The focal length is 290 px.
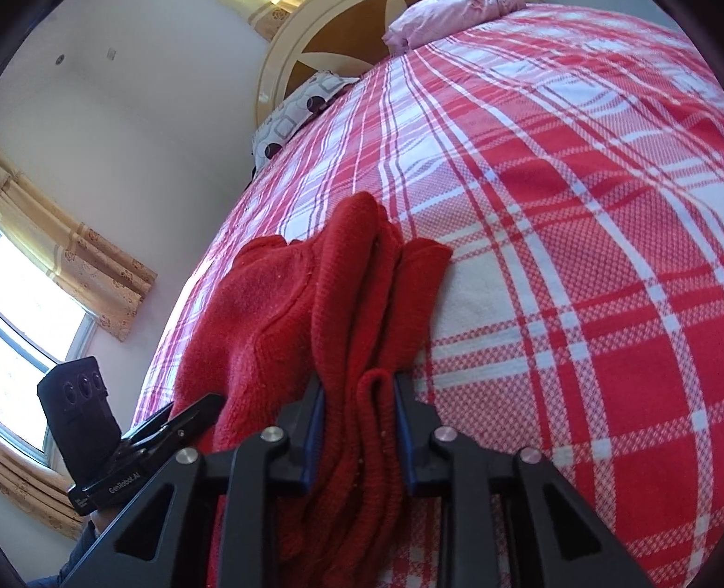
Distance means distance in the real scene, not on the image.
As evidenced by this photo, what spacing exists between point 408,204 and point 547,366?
151 millimetres

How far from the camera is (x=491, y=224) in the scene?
0.448 ft

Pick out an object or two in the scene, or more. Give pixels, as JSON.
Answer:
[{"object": "curtained window", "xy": [34, 327]}]

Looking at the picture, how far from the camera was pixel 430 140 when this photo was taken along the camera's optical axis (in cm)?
23.9

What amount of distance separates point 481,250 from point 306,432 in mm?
113

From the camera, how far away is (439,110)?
0.27m

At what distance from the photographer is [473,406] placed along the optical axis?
0.09 meters

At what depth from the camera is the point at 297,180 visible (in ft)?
1.60

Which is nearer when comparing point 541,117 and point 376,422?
point 376,422

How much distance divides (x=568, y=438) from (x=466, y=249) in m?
0.10

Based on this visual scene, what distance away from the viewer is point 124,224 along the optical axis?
1232 mm

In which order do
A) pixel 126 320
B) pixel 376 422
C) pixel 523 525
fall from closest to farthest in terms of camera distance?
pixel 523 525 < pixel 376 422 < pixel 126 320

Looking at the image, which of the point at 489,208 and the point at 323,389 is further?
the point at 489,208

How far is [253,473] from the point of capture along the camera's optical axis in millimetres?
57

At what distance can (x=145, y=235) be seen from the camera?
1.34 m

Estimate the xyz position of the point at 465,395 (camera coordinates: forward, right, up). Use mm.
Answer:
(97, 39, -38)

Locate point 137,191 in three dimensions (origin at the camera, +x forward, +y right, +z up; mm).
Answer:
(1325, -1431, 688)

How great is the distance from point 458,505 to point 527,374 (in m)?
0.06
